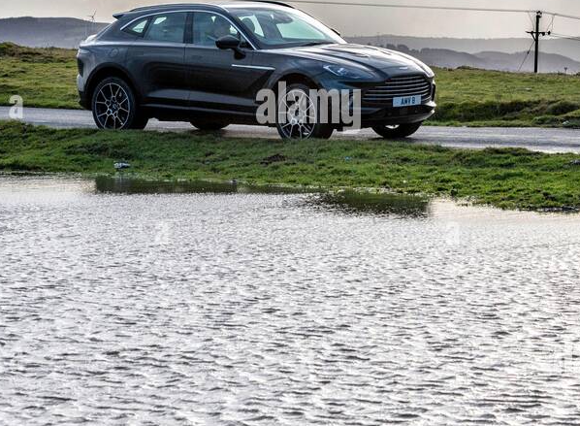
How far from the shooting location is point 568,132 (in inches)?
854

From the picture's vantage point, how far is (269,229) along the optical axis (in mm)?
11878

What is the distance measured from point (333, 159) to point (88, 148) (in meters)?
3.80

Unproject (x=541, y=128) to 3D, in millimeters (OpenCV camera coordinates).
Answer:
(4047, -1356, 23493)

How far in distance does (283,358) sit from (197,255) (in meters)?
3.65

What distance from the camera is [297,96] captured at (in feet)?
61.7

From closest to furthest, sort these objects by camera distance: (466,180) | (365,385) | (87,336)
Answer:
(365,385) < (87,336) < (466,180)

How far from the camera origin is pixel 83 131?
20712 mm

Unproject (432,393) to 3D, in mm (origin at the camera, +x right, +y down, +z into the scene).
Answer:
(586, 743, 6071)

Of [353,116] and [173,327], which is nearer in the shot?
[173,327]

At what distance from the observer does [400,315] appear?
25.9 ft

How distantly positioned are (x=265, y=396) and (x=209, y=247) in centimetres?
478

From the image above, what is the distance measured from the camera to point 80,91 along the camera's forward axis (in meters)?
21.4

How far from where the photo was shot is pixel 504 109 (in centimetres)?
2771

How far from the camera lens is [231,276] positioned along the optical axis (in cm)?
935

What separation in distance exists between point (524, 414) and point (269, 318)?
233 centimetres

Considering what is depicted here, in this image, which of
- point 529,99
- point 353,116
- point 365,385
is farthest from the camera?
point 529,99

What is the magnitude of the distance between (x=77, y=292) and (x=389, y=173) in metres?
7.86

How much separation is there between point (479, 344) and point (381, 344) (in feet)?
1.54

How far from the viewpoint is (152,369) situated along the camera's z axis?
6.56 meters

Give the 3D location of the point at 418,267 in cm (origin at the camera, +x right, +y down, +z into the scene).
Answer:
(85, 36, 973)

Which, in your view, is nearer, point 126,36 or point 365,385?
point 365,385

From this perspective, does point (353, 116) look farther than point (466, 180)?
Yes
